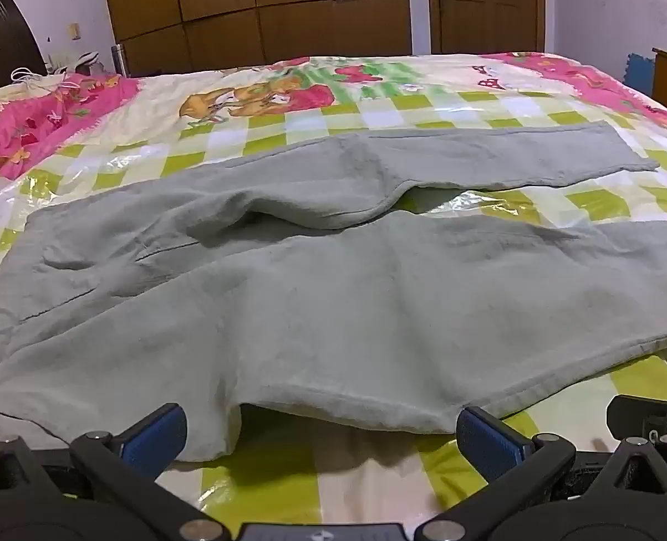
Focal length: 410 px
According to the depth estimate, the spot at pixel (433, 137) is 19 inches from the camera.
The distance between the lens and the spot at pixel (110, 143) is 25 inches.
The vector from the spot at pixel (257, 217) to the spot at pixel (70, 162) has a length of 16 inches.
